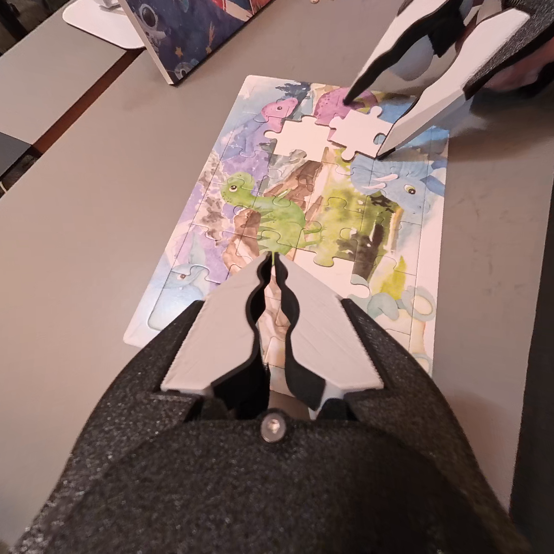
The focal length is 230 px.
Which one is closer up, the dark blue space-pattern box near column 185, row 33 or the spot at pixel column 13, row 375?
the spot at pixel column 13, row 375
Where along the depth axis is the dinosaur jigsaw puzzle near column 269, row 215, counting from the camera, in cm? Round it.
20 cm
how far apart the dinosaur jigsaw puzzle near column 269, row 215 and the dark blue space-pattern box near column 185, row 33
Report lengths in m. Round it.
0.23 m
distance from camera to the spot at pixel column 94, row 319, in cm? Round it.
18 cm
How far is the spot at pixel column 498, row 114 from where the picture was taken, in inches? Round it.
9 in
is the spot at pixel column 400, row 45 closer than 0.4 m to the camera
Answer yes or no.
yes
